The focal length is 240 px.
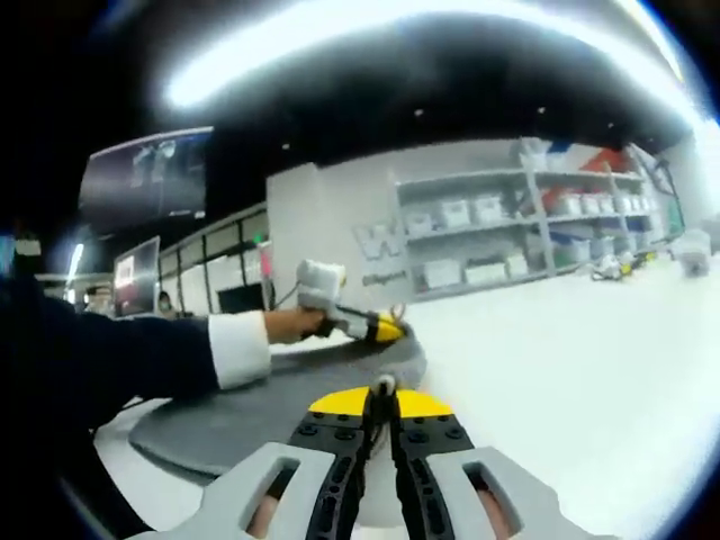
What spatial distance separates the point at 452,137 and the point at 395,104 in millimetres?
1027

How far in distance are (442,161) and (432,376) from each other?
3.123 m

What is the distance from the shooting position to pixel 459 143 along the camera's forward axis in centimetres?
274.9

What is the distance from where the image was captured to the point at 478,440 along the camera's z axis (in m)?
0.146

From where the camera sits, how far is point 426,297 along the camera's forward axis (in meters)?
2.304

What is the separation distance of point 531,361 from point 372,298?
2704 millimetres

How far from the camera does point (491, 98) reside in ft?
6.120

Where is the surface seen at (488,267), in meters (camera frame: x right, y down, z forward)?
(1.215, -0.142, 2.367)

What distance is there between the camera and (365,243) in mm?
2947

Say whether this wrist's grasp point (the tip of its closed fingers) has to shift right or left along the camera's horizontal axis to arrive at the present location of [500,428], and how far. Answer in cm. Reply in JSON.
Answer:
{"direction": "right", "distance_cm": 9.3}

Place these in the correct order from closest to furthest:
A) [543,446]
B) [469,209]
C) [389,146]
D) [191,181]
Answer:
[543,446] < [191,181] < [469,209] < [389,146]

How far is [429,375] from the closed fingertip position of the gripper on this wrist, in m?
0.203

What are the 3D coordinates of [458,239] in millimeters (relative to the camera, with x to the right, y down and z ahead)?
(1005, -504, 2758)

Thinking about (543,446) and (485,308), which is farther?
(485,308)

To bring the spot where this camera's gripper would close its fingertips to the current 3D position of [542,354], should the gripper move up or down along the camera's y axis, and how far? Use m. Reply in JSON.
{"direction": "down", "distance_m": 0.049}

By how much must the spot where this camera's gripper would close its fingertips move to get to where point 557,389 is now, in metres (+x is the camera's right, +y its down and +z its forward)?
(0.173, 0.056, 0.043)

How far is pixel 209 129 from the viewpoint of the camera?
55.5 centimetres

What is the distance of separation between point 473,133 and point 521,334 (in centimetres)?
320.4

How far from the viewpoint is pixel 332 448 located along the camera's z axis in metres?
0.064

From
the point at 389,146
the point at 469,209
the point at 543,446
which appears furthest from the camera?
the point at 389,146

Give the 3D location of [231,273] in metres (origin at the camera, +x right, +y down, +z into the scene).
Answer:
(-2.665, -0.119, 3.814)

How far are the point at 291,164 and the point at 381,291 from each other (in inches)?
85.22

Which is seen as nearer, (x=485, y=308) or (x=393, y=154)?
(x=485, y=308)

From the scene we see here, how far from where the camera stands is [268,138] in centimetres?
224.0

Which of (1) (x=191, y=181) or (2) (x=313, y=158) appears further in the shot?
(2) (x=313, y=158)

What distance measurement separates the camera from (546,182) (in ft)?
7.497

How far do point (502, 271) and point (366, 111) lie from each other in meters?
2.301
